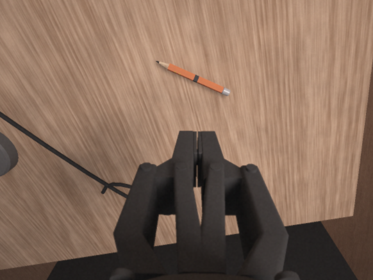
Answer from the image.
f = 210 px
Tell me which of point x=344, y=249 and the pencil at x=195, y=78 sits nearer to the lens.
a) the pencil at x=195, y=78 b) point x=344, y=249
a) the pencil at x=195, y=78
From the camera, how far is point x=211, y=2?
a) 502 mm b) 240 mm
b) 240 mm
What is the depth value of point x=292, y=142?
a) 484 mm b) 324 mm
b) 324 mm
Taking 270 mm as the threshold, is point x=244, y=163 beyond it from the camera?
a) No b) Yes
b) Yes
